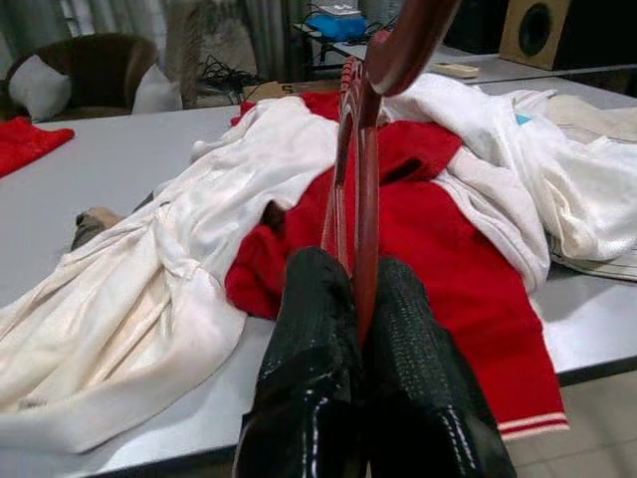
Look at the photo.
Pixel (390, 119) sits 19.2in from the camera.
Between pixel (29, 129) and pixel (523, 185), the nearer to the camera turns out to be pixel (523, 185).
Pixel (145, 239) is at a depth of 12.9in.
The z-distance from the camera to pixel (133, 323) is 10.8in.
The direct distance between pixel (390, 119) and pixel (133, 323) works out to 14.3in.
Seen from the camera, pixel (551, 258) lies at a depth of 12.0in.
